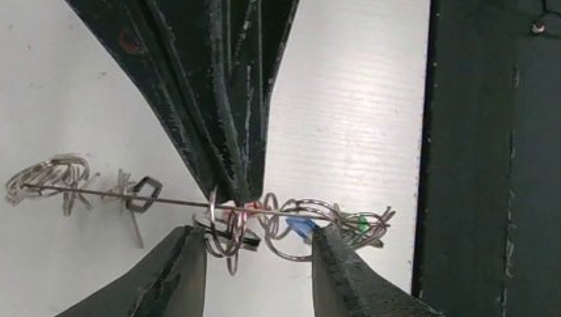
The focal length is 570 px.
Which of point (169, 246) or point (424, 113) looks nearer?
point (169, 246)

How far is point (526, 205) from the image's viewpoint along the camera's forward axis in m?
0.40

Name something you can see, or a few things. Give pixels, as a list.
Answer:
- green tag (368, 231)
- blue tag (302, 225)

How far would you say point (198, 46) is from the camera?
0.12 meters

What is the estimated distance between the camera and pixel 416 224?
0.39 metres

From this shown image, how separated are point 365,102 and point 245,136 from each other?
25.1 cm

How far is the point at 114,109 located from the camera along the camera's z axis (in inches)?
14.01

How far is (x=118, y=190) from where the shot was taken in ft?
1.16

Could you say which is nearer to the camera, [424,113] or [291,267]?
[291,267]

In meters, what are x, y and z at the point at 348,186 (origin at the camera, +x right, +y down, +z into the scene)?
(0.044, 0.019, 0.380)

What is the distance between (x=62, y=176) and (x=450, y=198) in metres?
0.26

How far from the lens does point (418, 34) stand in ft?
1.30

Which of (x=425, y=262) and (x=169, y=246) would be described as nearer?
(x=169, y=246)

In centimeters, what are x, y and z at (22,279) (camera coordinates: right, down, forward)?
(-15.7, 7.4, 33.9)

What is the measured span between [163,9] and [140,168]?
0.26 meters

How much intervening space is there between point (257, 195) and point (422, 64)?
0.27 meters

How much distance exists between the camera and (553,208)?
15.98 inches

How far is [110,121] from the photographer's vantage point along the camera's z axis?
35.5cm
